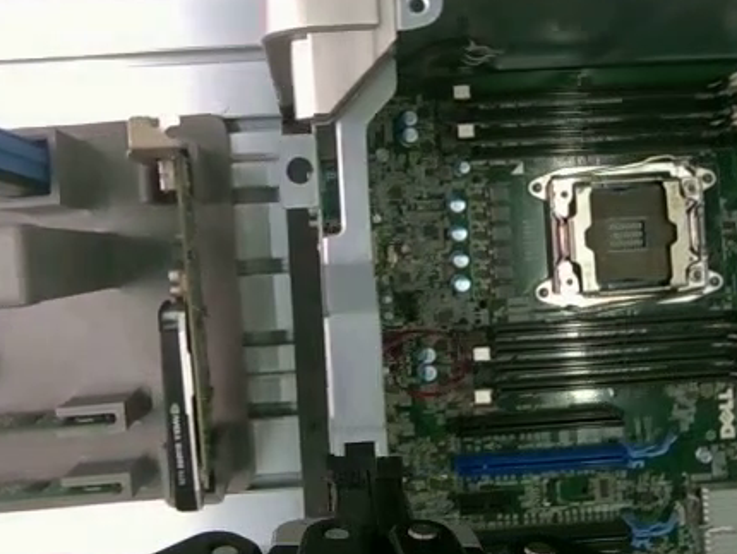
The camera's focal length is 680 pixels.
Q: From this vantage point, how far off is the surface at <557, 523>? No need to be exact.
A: 38 cm
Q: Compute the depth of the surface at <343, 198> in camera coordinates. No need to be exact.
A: 22 cm
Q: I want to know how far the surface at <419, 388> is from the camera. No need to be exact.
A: 37 cm
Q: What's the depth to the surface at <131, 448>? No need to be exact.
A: 36 cm
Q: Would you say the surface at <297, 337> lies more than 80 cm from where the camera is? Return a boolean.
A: false
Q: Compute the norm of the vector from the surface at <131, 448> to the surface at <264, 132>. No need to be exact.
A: 19 cm
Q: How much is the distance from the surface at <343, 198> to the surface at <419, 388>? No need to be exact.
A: 17 cm
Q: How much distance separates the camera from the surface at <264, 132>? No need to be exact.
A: 37 cm
